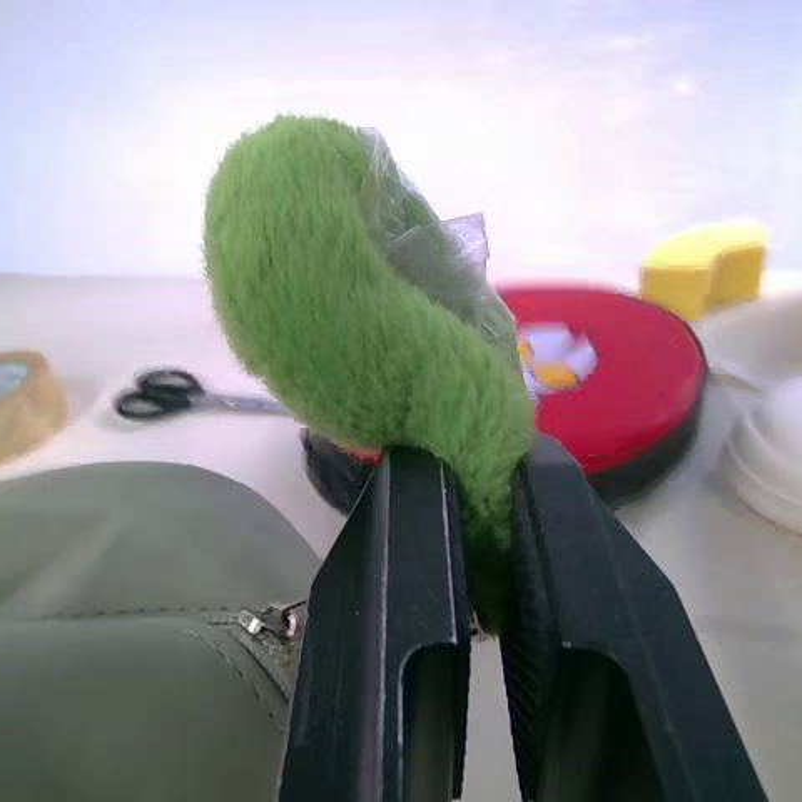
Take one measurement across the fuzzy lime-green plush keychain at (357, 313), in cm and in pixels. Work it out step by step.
Real size ~ 5.8 cm
Endpoints: (233, 145), (510, 519)
Apparent size = sqrt((510 - 233)**2 + (519 - 145)**2) = 465 px
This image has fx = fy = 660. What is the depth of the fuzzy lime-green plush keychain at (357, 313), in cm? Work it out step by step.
Depth = focal length * real size / apparent size = 660 * 5.8 / 465 = 8.2 cm
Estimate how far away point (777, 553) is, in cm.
28.5
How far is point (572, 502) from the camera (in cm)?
7.2
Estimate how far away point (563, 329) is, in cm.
41.5
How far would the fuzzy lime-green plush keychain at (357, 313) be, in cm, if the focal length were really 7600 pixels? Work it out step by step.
Depth = focal length * real size / apparent size = 7600 * 5.8 / 465 = 94.8 cm
